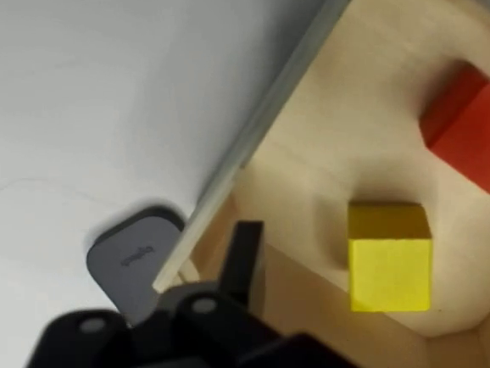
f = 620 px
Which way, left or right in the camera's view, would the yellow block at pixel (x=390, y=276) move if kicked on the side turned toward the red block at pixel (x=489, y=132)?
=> left
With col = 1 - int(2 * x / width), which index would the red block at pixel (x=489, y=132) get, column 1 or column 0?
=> column 0
